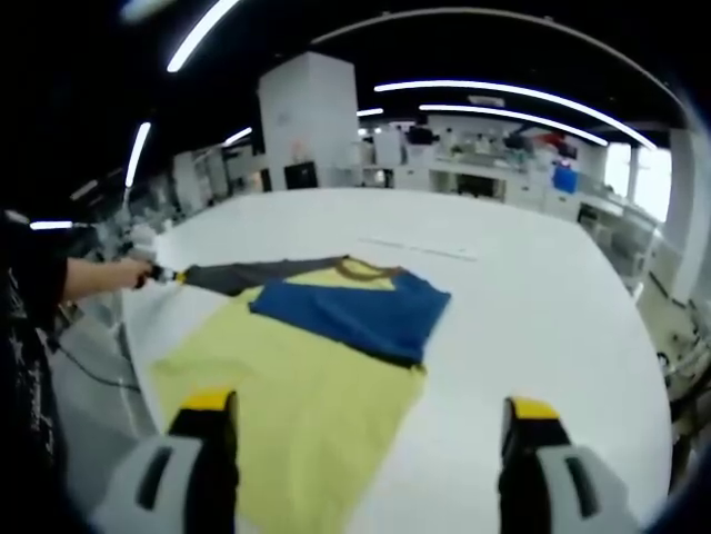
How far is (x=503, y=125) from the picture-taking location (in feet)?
13.76

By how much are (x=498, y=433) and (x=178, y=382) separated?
407 millimetres

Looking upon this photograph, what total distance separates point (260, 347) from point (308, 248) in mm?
323

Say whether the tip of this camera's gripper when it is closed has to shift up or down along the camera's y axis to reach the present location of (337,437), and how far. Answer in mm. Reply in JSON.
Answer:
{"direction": "down", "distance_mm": 86}

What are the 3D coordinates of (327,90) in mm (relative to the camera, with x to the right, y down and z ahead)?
(-510, -2634, 2232)

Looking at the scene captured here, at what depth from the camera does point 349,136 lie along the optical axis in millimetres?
2822

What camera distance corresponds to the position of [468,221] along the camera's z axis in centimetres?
65.3

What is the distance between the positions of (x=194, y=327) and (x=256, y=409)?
0.770ft

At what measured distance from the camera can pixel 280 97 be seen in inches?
85.90

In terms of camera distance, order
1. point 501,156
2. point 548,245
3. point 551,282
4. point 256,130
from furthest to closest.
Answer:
point 501,156
point 256,130
point 548,245
point 551,282

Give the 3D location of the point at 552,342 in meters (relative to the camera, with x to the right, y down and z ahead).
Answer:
(0.267, 0.075, 0.249)

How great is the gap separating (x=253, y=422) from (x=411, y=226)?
23.18 inches

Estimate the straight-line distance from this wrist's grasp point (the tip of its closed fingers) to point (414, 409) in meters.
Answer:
0.11

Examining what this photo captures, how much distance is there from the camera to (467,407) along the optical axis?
0.20 metres

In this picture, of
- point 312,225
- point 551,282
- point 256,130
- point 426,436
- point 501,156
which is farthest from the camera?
point 501,156

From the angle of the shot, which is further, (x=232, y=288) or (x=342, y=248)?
(x=342, y=248)

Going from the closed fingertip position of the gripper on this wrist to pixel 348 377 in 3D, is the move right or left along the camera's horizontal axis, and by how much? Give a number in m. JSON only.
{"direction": "left", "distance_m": 0.031}

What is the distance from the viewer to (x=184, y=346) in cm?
29.7

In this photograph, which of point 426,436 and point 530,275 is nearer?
point 426,436

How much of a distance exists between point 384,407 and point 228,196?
6.40m

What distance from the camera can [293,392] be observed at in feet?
0.78

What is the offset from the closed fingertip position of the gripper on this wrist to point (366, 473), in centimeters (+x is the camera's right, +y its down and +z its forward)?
(-1.1, 10.5, 3.1)

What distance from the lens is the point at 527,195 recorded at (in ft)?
5.58

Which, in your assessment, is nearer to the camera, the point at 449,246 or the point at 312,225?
the point at 449,246

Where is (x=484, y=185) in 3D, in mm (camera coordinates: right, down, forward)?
(1649, -1444, 2705)

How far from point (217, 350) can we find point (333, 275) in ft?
0.81

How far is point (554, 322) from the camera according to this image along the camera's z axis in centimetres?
27.9
